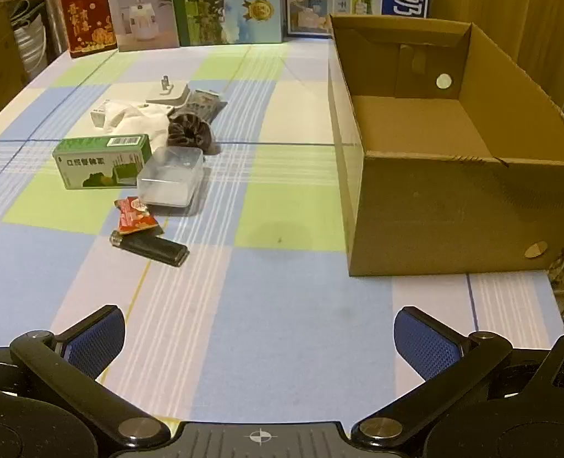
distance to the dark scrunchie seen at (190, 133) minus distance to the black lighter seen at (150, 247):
4.0 inches
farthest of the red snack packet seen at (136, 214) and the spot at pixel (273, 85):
the spot at pixel (273, 85)
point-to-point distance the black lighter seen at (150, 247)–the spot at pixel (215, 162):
6.0 inches
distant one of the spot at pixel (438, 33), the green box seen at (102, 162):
the spot at pixel (438, 33)
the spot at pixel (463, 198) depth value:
11.4 inches
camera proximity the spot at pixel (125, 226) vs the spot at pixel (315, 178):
the spot at pixel (125, 226)
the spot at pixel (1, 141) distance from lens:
21.3 inches
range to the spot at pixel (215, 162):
19.1 inches
